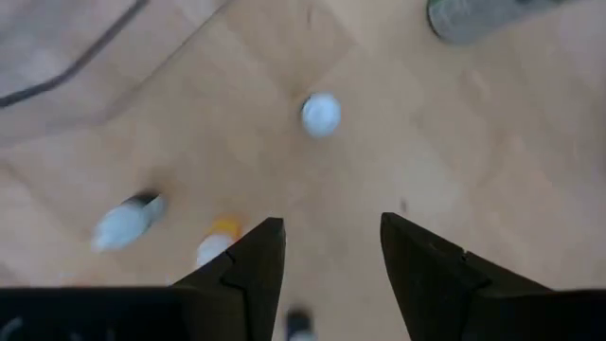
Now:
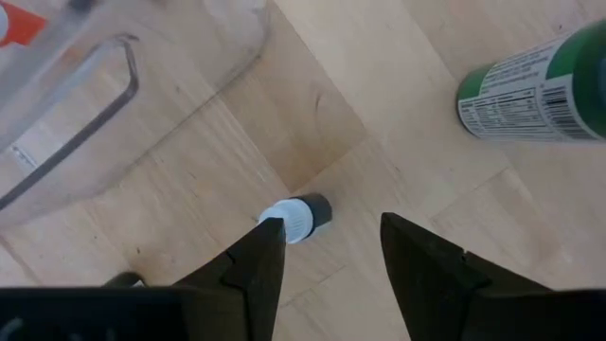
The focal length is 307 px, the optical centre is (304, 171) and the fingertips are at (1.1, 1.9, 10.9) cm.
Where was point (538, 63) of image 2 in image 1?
out of view
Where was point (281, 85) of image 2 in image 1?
[275, 1]
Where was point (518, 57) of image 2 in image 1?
out of view
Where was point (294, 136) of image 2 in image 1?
[290, 52]
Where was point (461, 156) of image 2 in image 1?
[433, 59]
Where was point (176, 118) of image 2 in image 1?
[181, 37]
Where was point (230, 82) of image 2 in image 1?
[229, 2]
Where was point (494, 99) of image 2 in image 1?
out of view
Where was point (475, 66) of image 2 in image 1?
out of view
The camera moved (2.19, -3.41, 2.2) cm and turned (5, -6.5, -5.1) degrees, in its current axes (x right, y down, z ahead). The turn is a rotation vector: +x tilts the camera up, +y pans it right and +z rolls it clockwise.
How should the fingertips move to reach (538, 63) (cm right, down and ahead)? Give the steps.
In image 1: out of view, so can't triangulate
Estimated depth ~ 9.1 cm
Right of the camera = (x - centre x) * depth / focal length = (538 - 304) * 9.1 / 307 = 6.9 cm
Down from the camera = (y - centre y) * depth / focal length = (63 - 171) * 9.1 / 307 = -3.2 cm
Offset = (right, down, depth) - fingertips = (6.9, -3.2, 9.1) - (1.1, 1.9, 10.9) = (5.8, -5.1, -1.8) cm
Would closing now pinch that exact spot? no
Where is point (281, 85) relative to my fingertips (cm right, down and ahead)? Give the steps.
In image 1: (275, 1)
Lens distortion: small
Without the rotation = (275, 1) rotated by (-5, 6.5, 5.1) degrees = (324, 34)
Parallax in y = 34 - 85 = -51 px
Pixels from centre = 34 - 171 = -137 px
Depth = (focal length * move down - pixels from centre * move ahead) / parallax = (307 * (-3.41) - (-137) * 2.2) / (-51) = (-1046.87 - (-301.4)) / (-51) = -745.47 / (-51) = 14.6 cm
Right of the camera = (x - centre x) * depth / focal length = (281 - 304) * 14.6 / 307 = -1.1 cm
Down from the camera = (y - centre y) * depth / focal length = (85 - 171) * 14.6 / 307 = -4.1 cm
Offset = (right, down, depth) - fingertips = (-1.1, -4.1, 14.6) - (1.1, 1.9, 10.9) = (-2.2, -6.0, 3.7) cm
Would closing now pinch that exact spot? no
